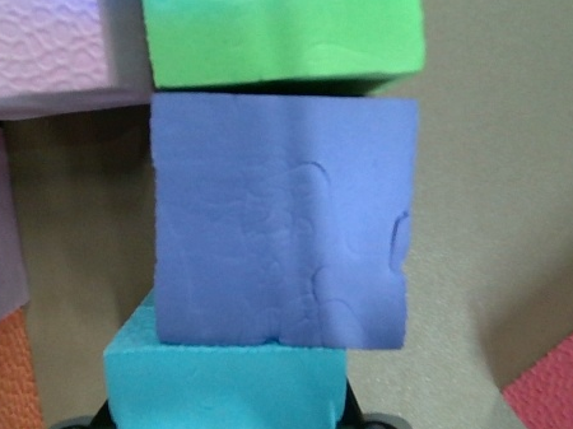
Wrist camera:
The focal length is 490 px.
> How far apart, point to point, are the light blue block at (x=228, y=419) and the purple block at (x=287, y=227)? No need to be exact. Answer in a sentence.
The actual distance between the light blue block at (x=228, y=419) and the purple block at (x=287, y=227) is close to 5 cm.
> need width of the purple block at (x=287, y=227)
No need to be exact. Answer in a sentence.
The purple block at (x=287, y=227) is roughly 6 cm across.
